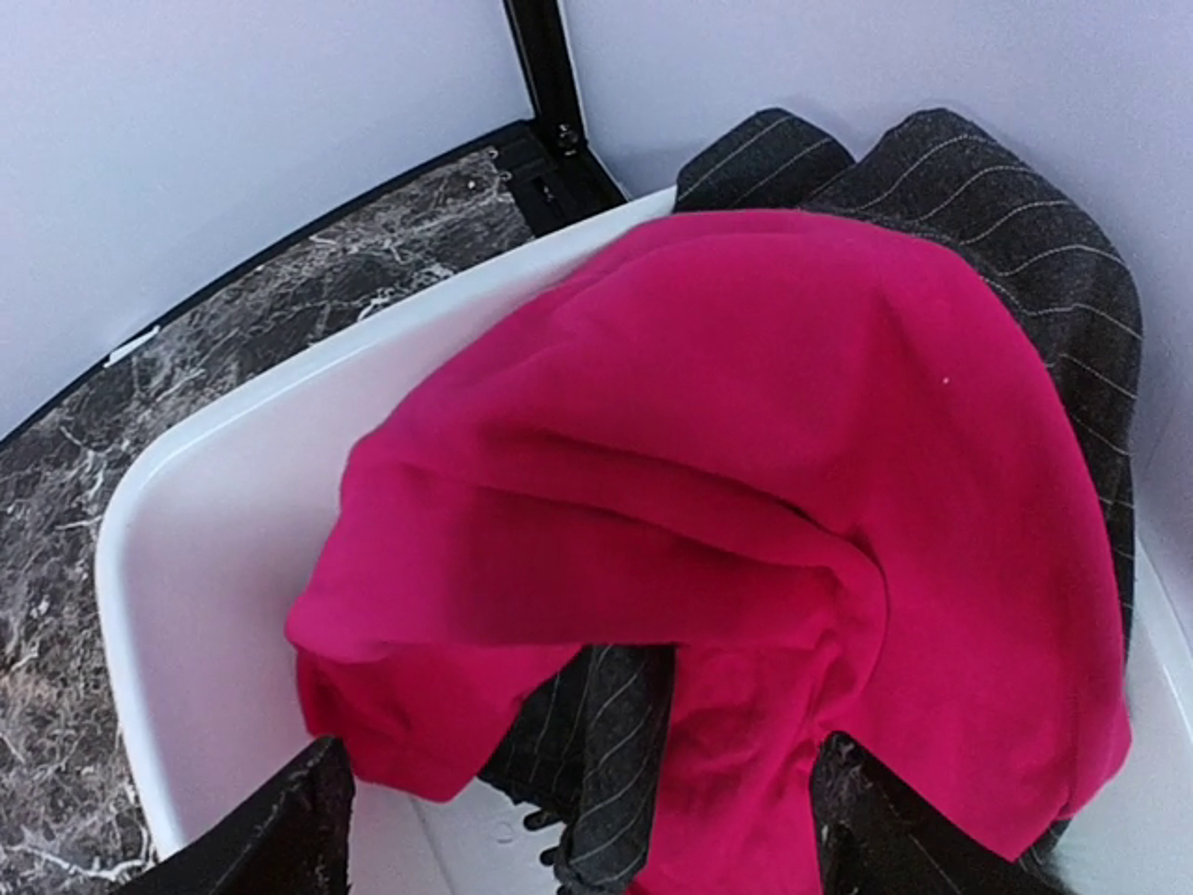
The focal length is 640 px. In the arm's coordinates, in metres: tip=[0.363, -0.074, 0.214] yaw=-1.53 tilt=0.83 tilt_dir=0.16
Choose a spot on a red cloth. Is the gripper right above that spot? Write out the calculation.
Red cloth: pixel (772, 446)
Going straight down, the gripper lands at: (623, 733)
Error right in the picture ≈ 0.040 m
Error up in the picture ≈ 0.066 m
Picture right, in the arm's axes = (cos(yaw), sin(yaw)) = (cos(-1.53), sin(-1.53)) = (0.041, -0.999)
Picture up, in the arm's axes = (-sin(yaw), cos(yaw)) = (0.999, 0.041)
Move = error right · picture right + error up · picture up = 0.040 · (0.041, -0.999) + 0.066 · (0.999, 0.041) = (0.068, -0.037) m
Target = tip + move = (0.363, -0.074) + (0.068, -0.037) = (0.431, -0.111) m
Length of the move = √(0.068² + (-0.037)²) = 0.077 m
Lined up (within 0.02 m)? 0.077 ≥ 0.02, so no
